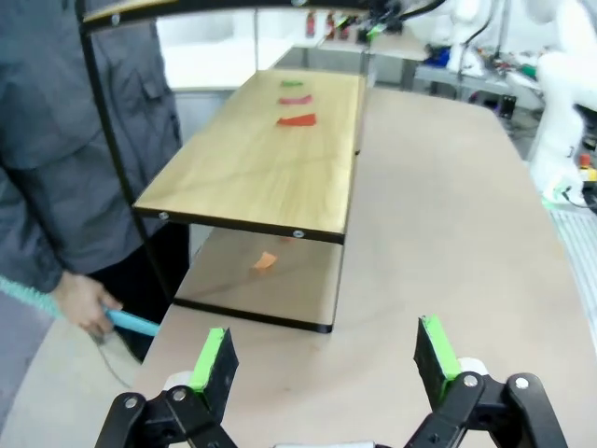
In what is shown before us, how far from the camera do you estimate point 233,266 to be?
457 mm

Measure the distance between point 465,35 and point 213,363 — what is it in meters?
2.07

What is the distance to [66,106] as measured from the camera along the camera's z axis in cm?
35.6

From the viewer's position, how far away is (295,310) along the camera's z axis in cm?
40.5

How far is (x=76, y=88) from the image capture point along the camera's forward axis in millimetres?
358

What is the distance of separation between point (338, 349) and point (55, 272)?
1.410ft

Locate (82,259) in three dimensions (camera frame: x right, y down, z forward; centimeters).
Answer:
(-36.0, 4.7, 47.5)

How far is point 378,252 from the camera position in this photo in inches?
18.64

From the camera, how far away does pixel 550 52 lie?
0.61 metres

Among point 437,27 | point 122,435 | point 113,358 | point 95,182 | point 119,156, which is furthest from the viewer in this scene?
point 437,27

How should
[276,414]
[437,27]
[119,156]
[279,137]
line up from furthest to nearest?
1. [437,27]
2. [279,137]
3. [276,414]
4. [119,156]

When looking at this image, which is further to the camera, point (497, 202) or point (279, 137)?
point (497, 202)

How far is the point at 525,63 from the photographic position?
1.94 metres

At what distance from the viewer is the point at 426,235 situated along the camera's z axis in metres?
0.50

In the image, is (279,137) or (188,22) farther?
(188,22)

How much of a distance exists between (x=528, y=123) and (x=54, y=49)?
3570 mm

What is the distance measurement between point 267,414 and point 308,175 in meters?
0.24

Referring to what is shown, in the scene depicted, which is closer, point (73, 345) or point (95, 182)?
point (95, 182)

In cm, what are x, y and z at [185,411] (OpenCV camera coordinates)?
(-3.4, 5.3, 8.6)

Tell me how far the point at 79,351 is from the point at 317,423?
1.32m

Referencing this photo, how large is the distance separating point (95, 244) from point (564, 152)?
3.552 ft

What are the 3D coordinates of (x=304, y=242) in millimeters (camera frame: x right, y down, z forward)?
(4, 17, 489)

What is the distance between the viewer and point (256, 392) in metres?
0.33
